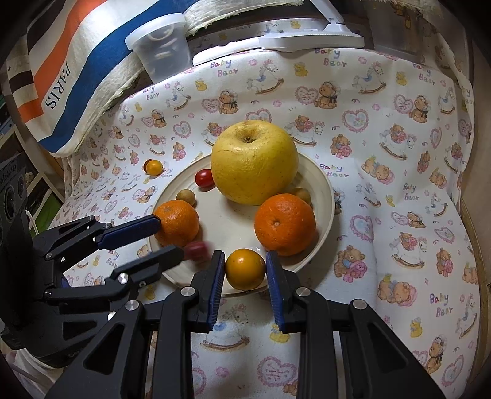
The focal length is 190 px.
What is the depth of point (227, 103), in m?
0.232
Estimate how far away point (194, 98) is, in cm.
23.3
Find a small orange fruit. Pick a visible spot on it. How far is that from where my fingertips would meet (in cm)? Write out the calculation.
Where the fingertips would meet: at (247, 259), depth ≈ 12.9 cm
Small orange fruit: at (245, 270), depth ≈ 11.1 cm
Forward = object depth - fingertip depth = 11.1 - 12.9 = -1.8 cm
Right of the fingertips ≈ -0.1 cm
Down from the fingertips ≈ 0.2 cm
Straight-line distance = √(forward² + right² + down²) = √((-1.8)² + (-0.1)² + 0.2²) = 1.8 cm
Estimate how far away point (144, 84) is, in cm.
26.9
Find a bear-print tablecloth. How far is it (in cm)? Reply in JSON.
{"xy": [399, 184], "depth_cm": 18.8}
